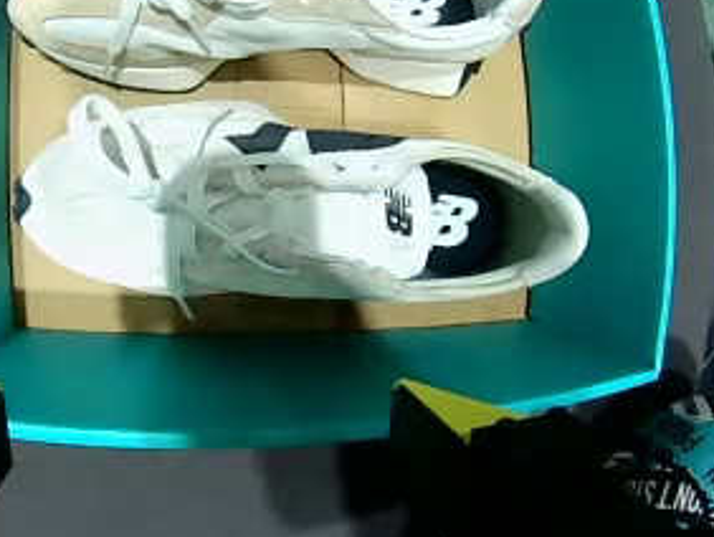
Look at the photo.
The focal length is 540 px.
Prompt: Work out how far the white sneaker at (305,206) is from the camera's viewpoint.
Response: 9.3 inches

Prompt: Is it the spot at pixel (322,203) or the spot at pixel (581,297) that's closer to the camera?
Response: The spot at pixel (322,203)

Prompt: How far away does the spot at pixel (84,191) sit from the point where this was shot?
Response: 9.0 inches

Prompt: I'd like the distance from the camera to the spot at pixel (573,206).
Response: 9.6 inches

